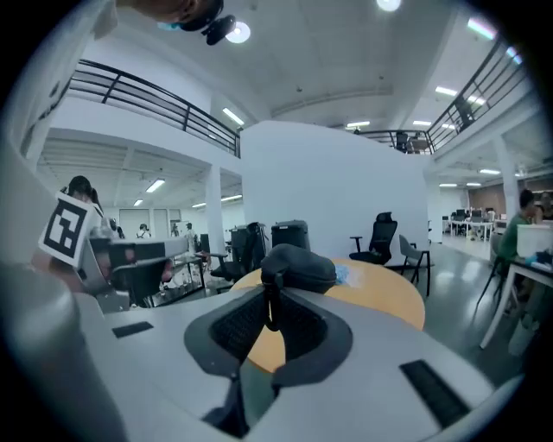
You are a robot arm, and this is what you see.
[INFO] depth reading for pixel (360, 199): 2.07 m.
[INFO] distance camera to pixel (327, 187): 2.27 m.
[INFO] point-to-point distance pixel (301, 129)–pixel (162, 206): 6.56 m.
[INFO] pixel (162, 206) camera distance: 5.04 m.
